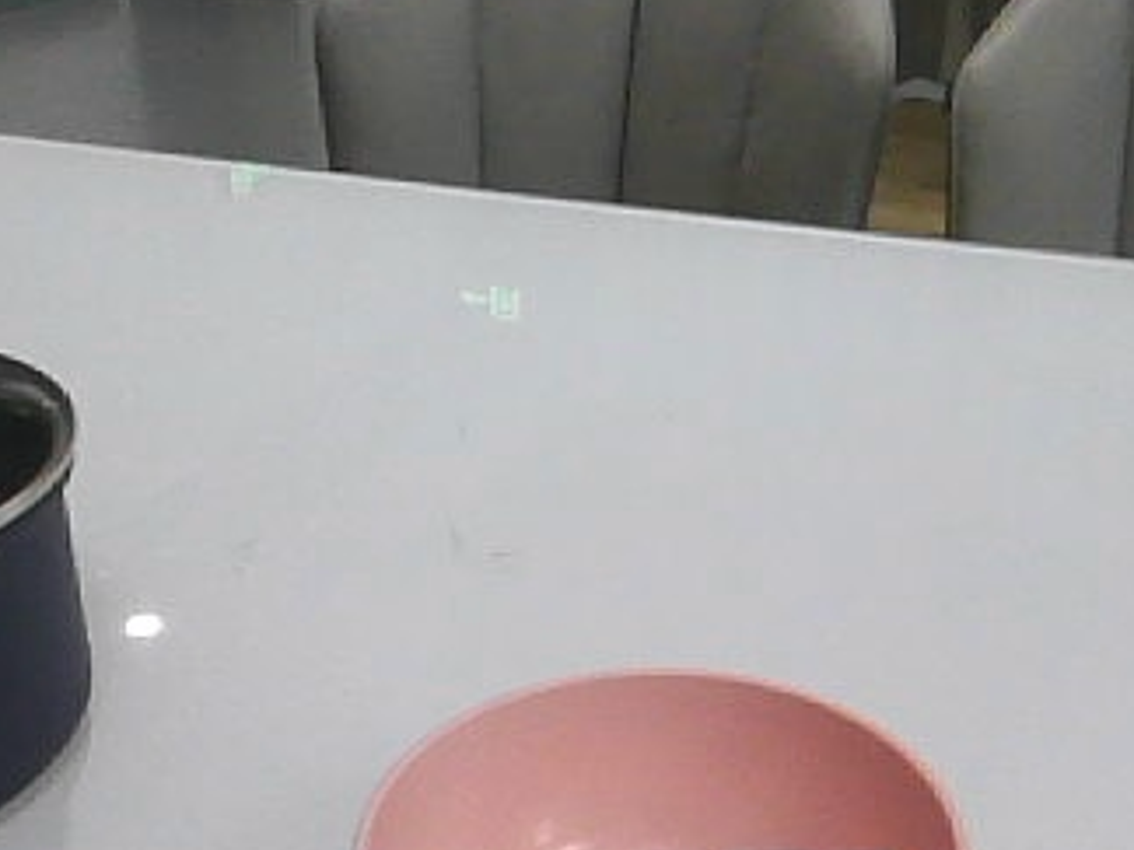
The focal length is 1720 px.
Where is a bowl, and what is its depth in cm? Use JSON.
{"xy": [638, 774], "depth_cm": 44.1}
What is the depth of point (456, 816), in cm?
40.7
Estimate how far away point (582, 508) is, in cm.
64.9
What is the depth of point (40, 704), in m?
0.484
